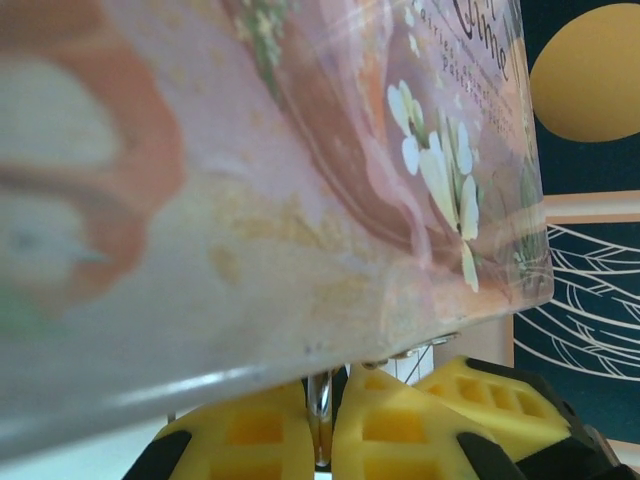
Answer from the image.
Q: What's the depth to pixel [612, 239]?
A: 53.5 cm
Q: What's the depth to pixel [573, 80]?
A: 53.9 cm
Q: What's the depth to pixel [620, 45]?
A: 51.3 cm
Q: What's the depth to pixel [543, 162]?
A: 56.4 cm
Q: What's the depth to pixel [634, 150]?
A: 51.6 cm
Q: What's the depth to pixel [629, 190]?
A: 52.2 cm
